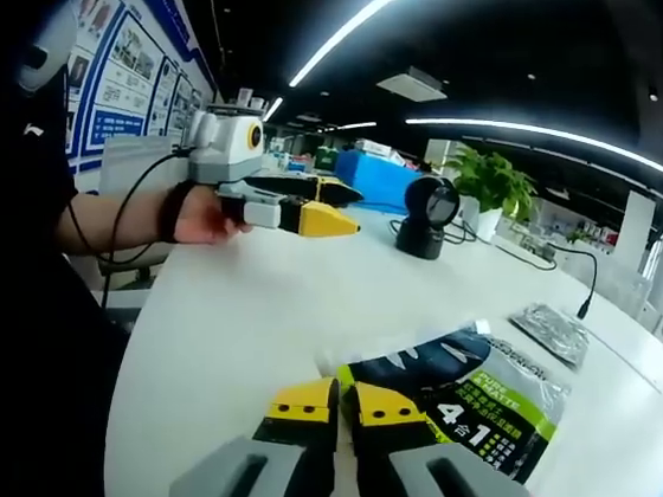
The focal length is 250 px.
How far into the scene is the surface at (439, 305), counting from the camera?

24.3 cm.

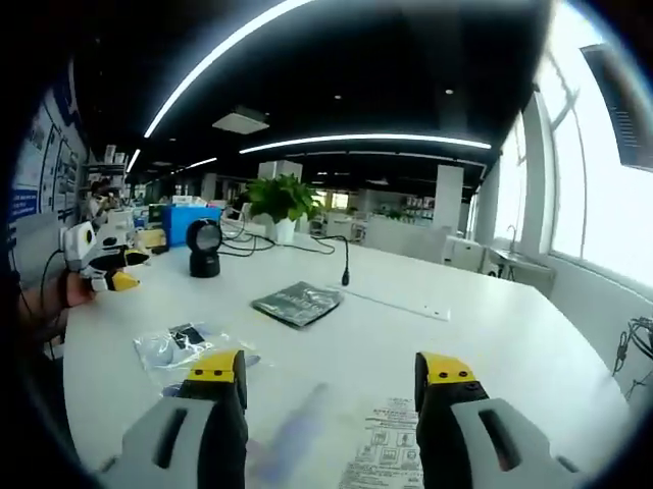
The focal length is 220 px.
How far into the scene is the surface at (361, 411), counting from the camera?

16.8 cm.

